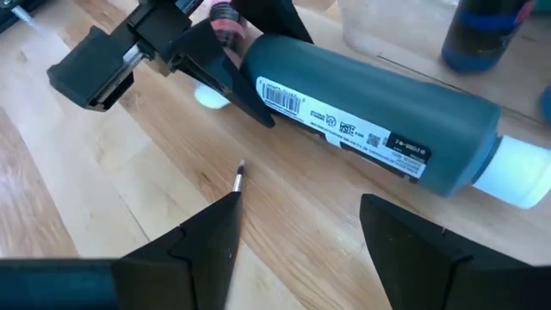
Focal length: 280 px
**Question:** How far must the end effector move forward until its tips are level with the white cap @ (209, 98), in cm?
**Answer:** 12.1

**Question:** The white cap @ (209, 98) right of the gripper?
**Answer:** Nope.

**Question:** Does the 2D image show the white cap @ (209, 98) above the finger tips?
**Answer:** Yep.

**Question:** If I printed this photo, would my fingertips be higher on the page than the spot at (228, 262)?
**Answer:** Yep.

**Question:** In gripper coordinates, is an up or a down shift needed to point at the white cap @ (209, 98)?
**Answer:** up

